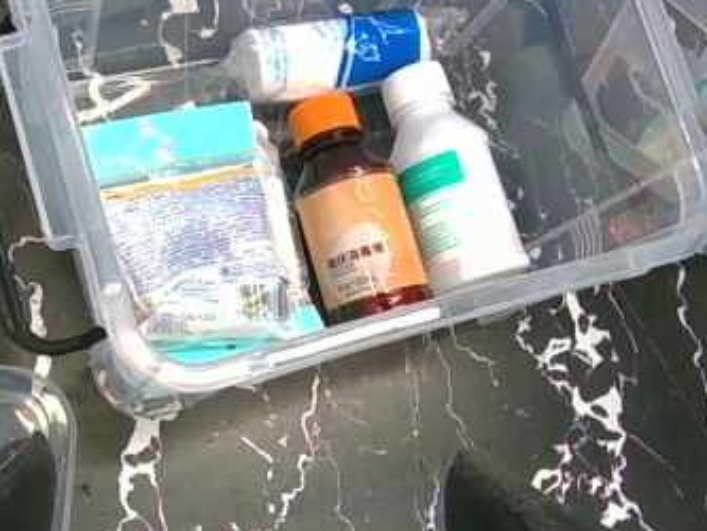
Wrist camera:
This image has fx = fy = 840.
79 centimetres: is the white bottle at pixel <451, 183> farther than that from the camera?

No.

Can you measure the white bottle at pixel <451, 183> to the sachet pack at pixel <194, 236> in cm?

Somewhere around 11.3 centimetres.

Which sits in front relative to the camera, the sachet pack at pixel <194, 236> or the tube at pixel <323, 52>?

The sachet pack is closer to the camera.

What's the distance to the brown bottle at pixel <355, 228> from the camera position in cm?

The camera is 34.0 centimetres from the brown bottle at pixel <355, 228>.

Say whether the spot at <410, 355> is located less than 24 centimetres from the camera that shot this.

No.

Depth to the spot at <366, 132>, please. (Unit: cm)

Somewhere near 39.9 centimetres.

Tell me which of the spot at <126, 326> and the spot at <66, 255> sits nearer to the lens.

It looks like the spot at <126, 326> is nearer.

